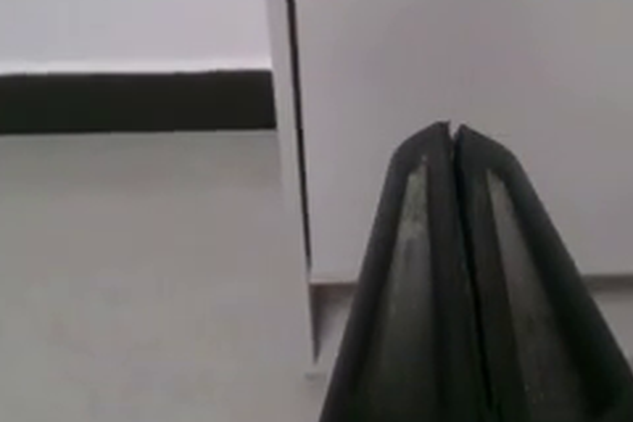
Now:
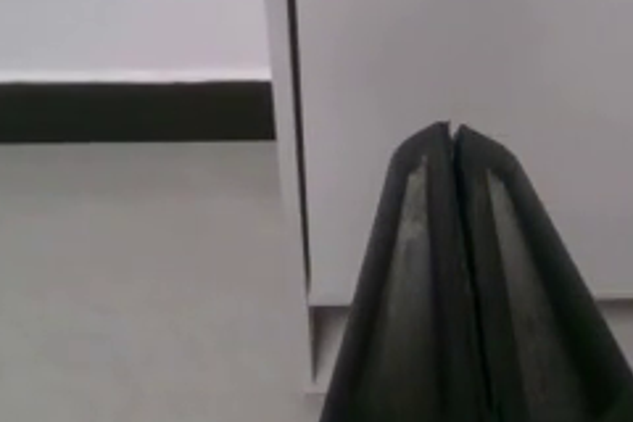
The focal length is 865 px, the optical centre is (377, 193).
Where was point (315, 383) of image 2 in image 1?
[316, 365]
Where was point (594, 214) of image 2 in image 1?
[588, 192]
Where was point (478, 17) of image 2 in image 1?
out of view
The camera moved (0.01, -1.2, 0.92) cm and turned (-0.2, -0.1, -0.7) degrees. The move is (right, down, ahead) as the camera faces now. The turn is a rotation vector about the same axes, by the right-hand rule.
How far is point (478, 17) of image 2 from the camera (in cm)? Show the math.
In image 1: out of view, so can't triangulate
Depth by eye ~ 33.5 cm
